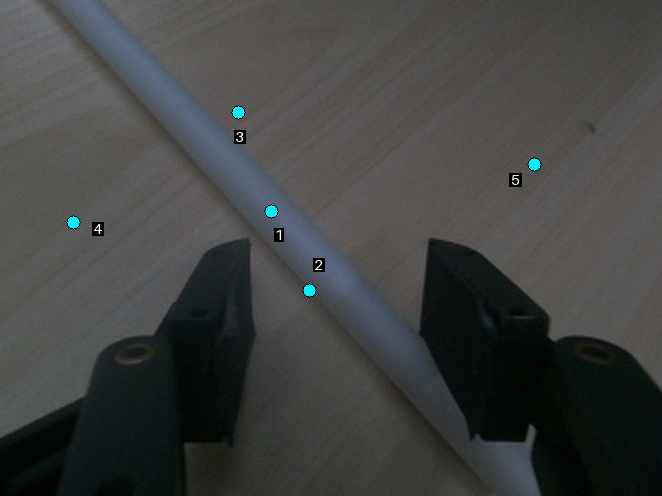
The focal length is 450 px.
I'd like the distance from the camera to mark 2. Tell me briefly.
From the lens, mark 2 is about 11.8 cm away.

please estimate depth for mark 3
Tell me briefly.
The camera sees mark 3 at a depth of 13.7 cm.

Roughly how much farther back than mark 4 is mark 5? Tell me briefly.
The extra depth of mark 5 over mark 4 is 4.0 cm.

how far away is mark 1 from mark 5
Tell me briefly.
Mark 1 lies at a distance from mark 5 of about 9.0 cm.

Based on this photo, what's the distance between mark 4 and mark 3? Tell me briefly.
Mark 4 and mark 3 are 5.8 cm apart.

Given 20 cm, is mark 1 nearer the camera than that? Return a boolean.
true

